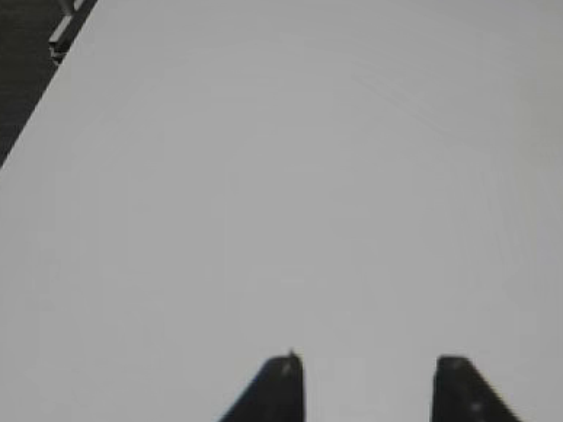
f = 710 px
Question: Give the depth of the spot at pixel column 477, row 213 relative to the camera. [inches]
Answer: It's roughly 17.5 inches from the lens.

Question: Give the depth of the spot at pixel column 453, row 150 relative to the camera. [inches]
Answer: It's roughly 19.0 inches from the lens.

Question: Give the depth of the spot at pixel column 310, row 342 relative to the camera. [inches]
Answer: It's roughly 15.7 inches from the lens.

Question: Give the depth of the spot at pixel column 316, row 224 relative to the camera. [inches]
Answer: It's roughly 18.0 inches from the lens.

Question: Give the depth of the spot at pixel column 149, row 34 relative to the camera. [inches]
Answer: It's roughly 24.7 inches from the lens.

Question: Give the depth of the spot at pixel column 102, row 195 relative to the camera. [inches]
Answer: It's roughly 19.8 inches from the lens.

